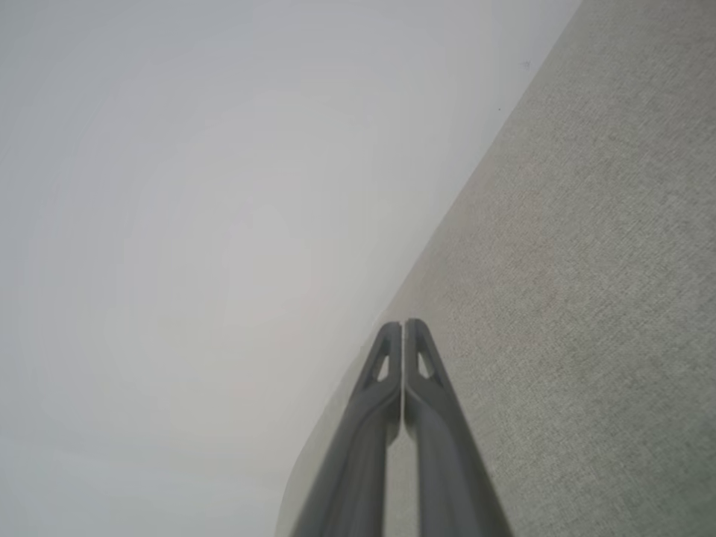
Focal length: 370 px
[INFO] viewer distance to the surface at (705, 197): 14.0cm
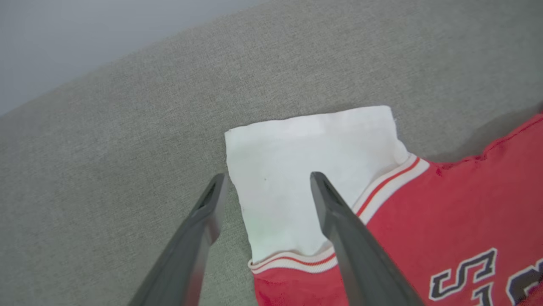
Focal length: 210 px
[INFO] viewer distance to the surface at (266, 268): 16.2cm
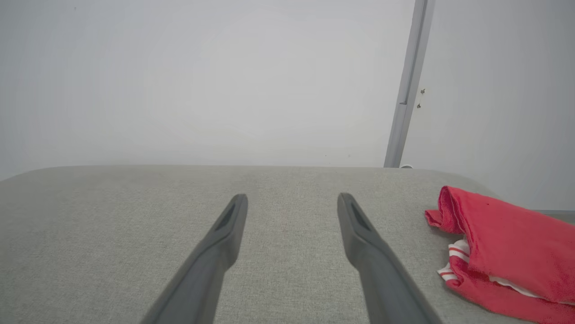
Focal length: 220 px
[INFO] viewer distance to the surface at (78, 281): 23.7cm
